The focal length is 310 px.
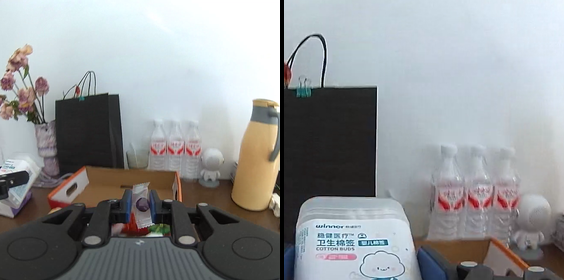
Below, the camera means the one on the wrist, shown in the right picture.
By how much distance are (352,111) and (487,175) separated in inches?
11.67

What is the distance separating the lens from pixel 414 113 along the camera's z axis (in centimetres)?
60.1

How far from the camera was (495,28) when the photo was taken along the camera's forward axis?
62.5 cm

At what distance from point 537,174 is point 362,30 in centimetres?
48.3

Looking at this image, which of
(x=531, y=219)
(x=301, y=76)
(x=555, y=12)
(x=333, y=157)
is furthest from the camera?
(x=555, y=12)

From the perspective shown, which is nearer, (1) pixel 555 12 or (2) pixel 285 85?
(2) pixel 285 85

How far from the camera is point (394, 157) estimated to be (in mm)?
600

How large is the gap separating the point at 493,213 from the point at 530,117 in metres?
0.223

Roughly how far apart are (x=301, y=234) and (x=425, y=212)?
0.485 meters

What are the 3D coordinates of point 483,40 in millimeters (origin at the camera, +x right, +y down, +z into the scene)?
(131, -207, 620)

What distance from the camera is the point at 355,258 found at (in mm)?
117

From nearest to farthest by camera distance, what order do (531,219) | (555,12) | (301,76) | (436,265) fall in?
(436,265) → (301,76) → (531,219) → (555,12)

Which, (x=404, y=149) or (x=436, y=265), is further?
(x=404, y=149)

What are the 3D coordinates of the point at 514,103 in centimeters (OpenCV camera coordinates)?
(19.8, -8.1, 64.4)

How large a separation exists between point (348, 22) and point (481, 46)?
27.3cm

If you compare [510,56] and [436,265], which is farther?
[510,56]

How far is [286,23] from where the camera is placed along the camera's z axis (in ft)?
1.760

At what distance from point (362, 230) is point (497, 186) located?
0.508 m

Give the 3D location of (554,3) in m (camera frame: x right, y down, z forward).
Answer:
(0.333, -0.333, 0.652)

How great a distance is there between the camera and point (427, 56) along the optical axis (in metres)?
0.598

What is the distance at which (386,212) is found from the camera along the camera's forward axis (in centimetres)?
14.2

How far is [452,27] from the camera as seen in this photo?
0.605 meters

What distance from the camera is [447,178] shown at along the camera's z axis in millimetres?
581
